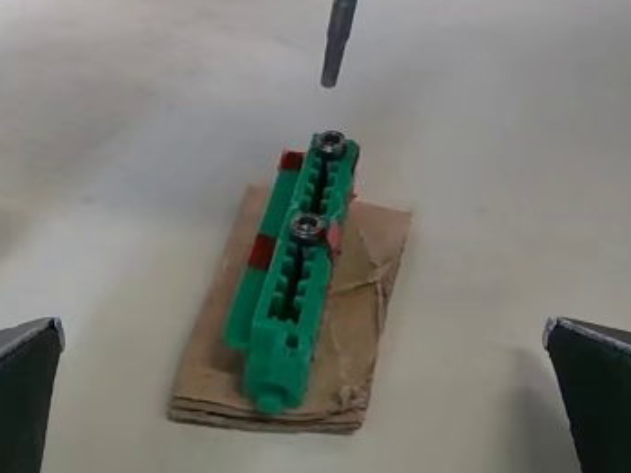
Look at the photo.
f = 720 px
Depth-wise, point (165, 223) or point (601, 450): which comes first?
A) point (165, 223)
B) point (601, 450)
B) point (601, 450)
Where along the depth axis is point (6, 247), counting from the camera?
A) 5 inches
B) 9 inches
A) 5 inches
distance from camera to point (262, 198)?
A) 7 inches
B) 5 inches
B) 5 inches
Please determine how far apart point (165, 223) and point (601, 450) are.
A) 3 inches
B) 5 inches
A) 3 inches
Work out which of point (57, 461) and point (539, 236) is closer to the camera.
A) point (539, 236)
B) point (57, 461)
B) point (57, 461)
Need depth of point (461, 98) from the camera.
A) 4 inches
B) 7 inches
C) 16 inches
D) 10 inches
B) 7 inches
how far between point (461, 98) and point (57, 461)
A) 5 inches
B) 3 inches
A) 5 inches
